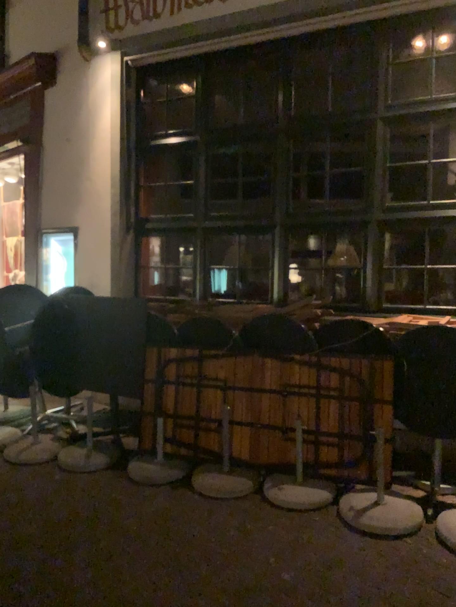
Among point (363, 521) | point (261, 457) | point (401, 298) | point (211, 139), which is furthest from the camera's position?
point (211, 139)

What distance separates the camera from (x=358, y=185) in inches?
166

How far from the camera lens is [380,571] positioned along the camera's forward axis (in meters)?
2.43

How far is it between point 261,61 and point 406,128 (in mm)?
1435

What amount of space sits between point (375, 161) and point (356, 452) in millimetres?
2319

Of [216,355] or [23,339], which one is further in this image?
[23,339]

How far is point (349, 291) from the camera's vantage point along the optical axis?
4637mm

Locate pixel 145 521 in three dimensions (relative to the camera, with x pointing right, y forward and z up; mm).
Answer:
(-464, 2883, -1271)

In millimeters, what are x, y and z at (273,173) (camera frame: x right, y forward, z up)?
(410, 4539, 1102)

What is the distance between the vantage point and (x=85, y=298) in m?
4.25

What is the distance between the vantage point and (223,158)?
4.75 m

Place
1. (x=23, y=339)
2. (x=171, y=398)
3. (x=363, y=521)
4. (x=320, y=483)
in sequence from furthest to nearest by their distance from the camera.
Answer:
(x=23, y=339)
(x=171, y=398)
(x=320, y=483)
(x=363, y=521)

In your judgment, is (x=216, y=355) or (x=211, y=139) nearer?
(x=216, y=355)

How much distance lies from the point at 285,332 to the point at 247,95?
237 centimetres

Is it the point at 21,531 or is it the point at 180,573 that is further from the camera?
the point at 21,531

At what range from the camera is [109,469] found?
358 cm

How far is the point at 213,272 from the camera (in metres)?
4.85

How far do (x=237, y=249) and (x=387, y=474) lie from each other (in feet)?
7.83

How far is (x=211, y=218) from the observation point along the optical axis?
15.9 ft

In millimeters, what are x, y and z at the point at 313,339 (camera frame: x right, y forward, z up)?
(573, 3381, -280)

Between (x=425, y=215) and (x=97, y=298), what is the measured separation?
8.87ft

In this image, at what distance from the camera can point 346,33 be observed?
13.7 feet

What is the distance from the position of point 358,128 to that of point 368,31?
30.2 inches
